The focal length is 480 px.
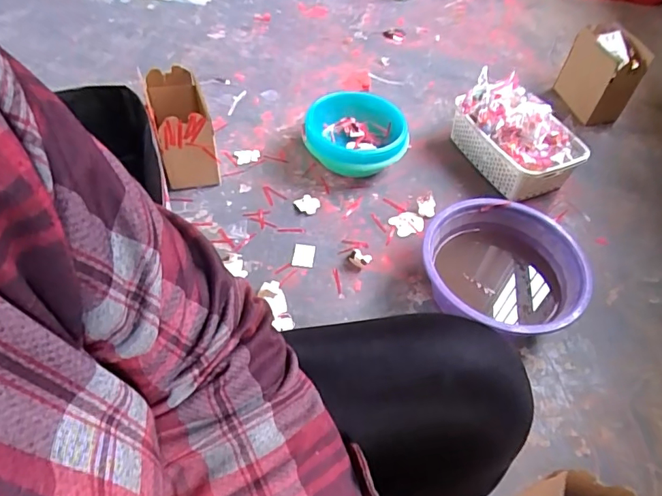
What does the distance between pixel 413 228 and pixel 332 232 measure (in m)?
0.177

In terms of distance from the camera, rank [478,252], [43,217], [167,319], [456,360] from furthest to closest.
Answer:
1. [478,252]
2. [456,360]
3. [167,319]
4. [43,217]

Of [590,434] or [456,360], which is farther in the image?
[590,434]

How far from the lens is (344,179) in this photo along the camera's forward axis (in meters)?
1.104

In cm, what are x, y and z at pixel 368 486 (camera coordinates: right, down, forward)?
(2.3, 14.2, 28.9)

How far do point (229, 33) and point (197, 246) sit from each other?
4.909ft

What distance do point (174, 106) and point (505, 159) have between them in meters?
0.753

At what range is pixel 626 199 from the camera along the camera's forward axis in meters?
1.122

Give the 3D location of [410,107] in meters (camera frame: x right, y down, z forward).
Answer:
(0.218, -0.385, 1.332)

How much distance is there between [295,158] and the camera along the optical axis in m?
1.117

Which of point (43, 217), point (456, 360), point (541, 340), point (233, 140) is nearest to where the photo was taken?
point (43, 217)

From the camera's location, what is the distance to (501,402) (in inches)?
13.04

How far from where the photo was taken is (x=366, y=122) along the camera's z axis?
3.738 ft

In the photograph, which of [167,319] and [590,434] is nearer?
[167,319]

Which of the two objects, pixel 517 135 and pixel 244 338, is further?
pixel 517 135

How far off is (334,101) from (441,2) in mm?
873

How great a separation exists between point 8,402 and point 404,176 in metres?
1.043

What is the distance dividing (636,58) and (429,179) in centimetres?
61.8

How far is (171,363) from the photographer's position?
24.0cm

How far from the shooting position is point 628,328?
93.5 cm

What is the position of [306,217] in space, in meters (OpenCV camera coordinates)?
(-0.053, -0.065, 1.042)

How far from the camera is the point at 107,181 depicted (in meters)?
0.200

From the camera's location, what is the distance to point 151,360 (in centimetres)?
21.7
